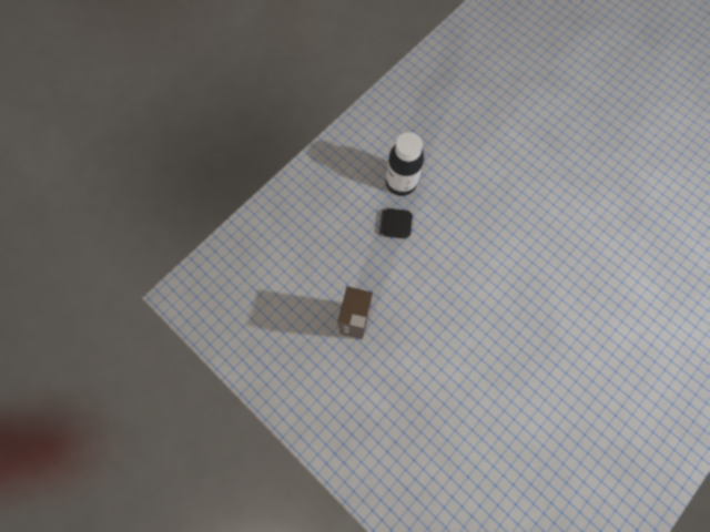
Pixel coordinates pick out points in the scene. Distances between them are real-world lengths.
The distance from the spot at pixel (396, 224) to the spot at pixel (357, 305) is 0.15 meters.
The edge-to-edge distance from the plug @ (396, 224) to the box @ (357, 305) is 0.10 meters.
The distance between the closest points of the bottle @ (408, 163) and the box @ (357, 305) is 0.16 meters.
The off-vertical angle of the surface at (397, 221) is 90°.
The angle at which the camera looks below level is 74°.
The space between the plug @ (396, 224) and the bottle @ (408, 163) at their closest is 0.02 meters.
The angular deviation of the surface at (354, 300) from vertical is 90°.
